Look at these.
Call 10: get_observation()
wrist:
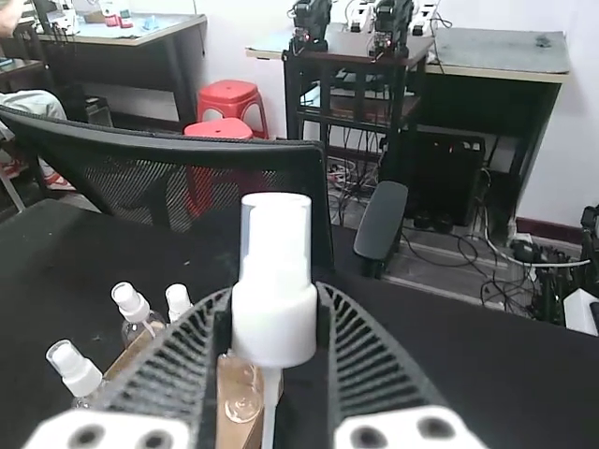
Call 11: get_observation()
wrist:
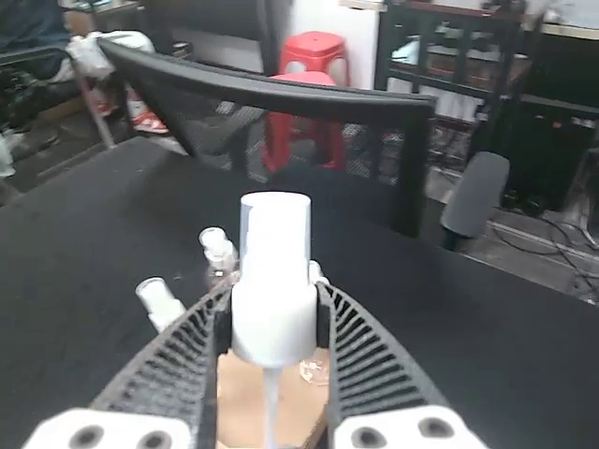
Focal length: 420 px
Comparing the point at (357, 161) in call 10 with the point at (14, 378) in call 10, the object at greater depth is the point at (357, 161) in call 10.
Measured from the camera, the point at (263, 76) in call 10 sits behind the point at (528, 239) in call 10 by 0.50 meters.
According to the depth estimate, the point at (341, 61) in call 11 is 1.84 meters from the camera.
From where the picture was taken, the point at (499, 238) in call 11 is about 1.34 meters away.
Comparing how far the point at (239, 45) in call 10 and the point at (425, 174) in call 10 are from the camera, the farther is the point at (239, 45) in call 10.
